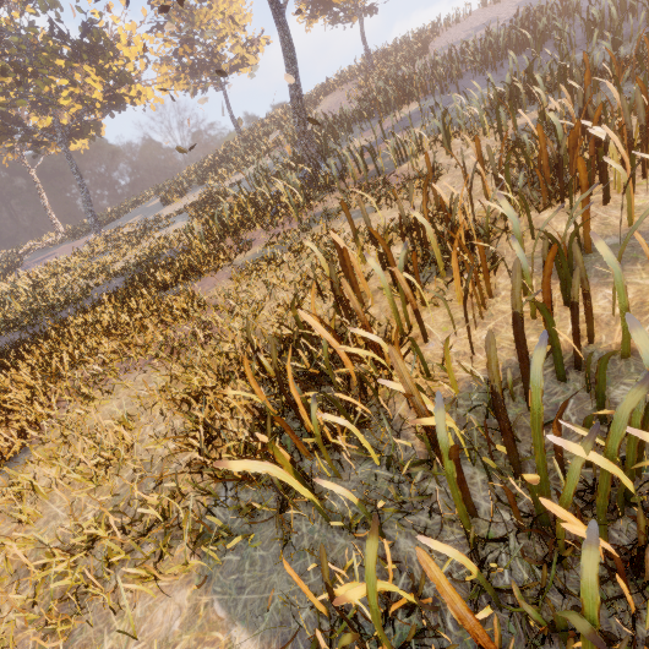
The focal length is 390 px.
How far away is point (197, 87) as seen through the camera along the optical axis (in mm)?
40096

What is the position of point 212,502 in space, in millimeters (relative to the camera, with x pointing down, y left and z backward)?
(1743, 1097, -3695)

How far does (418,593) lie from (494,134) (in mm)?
10485

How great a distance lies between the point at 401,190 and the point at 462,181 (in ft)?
4.74

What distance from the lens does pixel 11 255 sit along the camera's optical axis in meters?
41.7

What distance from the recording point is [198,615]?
2822 mm

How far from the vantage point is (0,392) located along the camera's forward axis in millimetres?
7998

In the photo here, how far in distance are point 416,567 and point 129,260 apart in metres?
17.1

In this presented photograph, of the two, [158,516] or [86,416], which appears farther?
[86,416]

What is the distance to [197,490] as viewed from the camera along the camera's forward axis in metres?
3.91

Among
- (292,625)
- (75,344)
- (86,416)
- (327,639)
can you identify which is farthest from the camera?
(75,344)

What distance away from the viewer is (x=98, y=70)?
24676 mm

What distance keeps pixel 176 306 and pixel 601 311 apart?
22.3 feet

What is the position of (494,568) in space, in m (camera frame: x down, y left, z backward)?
(1.45, -1.00, -2.27)

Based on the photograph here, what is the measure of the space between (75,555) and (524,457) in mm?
4254

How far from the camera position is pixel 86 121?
34.0m

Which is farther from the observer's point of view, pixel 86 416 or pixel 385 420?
pixel 86 416

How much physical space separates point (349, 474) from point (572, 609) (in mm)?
1797

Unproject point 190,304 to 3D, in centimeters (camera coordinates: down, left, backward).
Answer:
(-40, 276, -798)

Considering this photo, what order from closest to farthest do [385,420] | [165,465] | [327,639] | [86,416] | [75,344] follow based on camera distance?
[327,639] → [385,420] → [165,465] → [86,416] → [75,344]

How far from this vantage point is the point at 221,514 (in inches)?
139

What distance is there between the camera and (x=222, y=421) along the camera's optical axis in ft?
15.3
